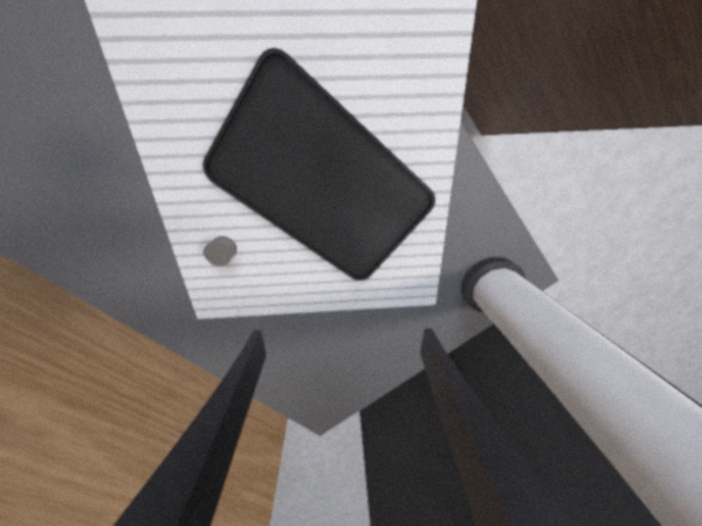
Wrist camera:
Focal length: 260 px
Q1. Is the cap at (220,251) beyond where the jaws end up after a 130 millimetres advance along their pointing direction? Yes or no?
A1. Yes.

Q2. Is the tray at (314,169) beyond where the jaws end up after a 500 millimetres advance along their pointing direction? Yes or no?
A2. No.

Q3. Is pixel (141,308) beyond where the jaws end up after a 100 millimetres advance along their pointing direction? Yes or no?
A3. Yes.

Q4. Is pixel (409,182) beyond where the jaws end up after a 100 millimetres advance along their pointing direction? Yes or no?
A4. Yes.

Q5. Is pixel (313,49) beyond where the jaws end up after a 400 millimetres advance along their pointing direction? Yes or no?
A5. No.

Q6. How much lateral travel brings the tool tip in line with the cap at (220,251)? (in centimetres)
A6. 15.7 centimetres left, approximately.

